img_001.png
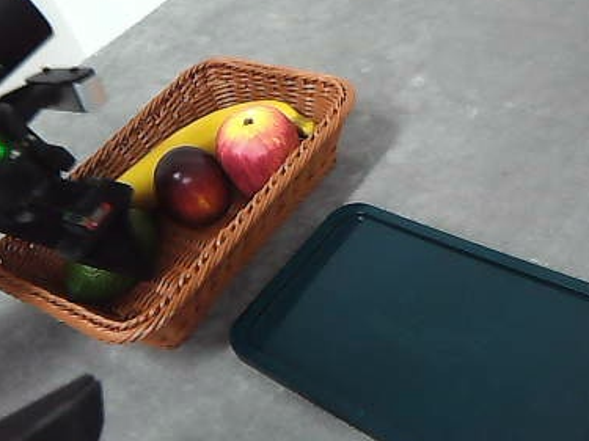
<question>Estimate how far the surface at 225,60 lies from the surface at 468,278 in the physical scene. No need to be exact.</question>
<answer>Roughly 34 centimeters.</answer>
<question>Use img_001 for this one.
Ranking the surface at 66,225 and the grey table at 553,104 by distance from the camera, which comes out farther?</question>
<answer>The grey table at 553,104.</answer>
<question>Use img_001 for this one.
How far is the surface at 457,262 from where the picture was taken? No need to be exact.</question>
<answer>Roughly 52 centimeters.</answer>
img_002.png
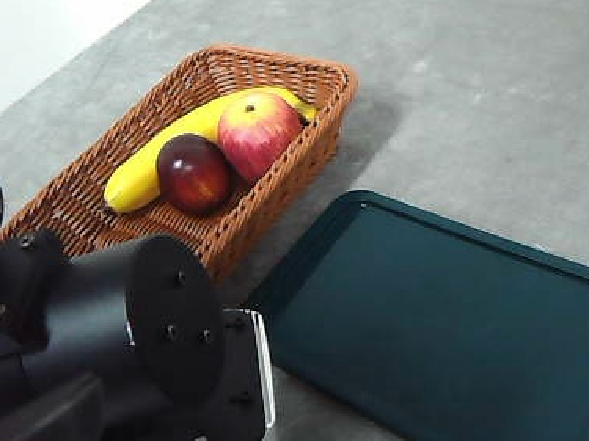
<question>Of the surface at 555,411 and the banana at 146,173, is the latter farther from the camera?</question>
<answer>Yep.</answer>
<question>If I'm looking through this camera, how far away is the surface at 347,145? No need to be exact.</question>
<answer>Roughly 65 centimeters.</answer>
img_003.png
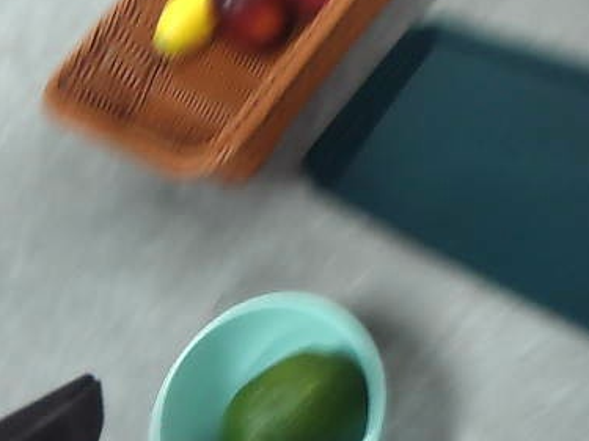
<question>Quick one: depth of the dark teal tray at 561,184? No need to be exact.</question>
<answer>Roughly 41 centimeters.</answer>
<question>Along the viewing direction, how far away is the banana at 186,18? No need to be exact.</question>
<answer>Roughly 56 centimeters.</answer>
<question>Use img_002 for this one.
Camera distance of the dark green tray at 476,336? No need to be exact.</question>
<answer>Roughly 46 centimeters.</answer>
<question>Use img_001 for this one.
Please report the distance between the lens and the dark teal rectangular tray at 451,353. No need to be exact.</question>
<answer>Roughly 47 centimeters.</answer>
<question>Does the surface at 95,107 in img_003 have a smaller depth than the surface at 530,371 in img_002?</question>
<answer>Nope.</answer>
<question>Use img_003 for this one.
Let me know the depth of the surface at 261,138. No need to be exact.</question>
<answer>Roughly 49 centimeters.</answer>
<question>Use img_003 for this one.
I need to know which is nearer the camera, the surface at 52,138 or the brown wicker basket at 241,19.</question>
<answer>The brown wicker basket at 241,19.</answer>
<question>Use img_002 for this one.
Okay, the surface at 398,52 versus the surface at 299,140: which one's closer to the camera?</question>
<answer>The surface at 299,140.</answer>
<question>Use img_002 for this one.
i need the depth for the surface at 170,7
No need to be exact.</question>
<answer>Roughly 94 centimeters.</answer>
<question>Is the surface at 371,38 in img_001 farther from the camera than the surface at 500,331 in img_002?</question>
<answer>Yep.</answer>
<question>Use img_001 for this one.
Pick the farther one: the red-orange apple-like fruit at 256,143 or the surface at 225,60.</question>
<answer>The surface at 225,60.</answer>
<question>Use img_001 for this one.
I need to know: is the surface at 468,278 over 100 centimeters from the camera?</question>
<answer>Nope.</answer>
